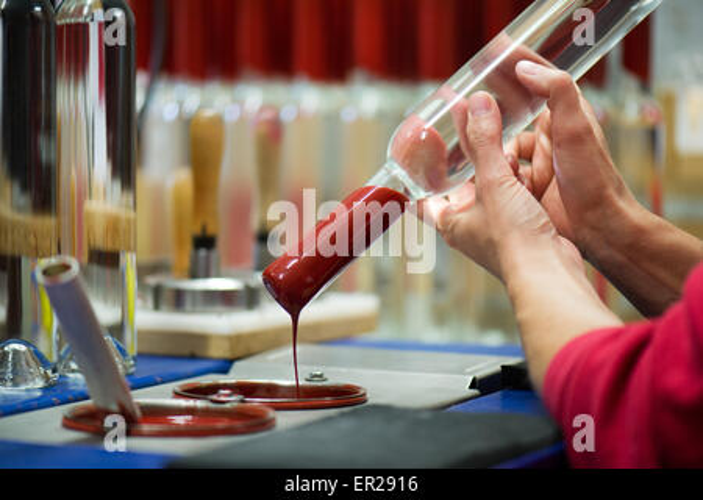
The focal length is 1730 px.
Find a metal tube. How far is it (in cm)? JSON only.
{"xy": [86, 336], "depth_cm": 110.9}
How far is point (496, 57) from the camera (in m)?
1.361
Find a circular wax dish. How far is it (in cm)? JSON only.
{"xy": [178, 419], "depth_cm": 116.8}
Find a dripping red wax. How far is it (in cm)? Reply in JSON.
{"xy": [324, 264], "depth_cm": 121.5}
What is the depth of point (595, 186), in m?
1.363
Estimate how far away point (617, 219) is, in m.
1.368
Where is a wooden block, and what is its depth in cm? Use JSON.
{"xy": [253, 328], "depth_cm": 158.5}
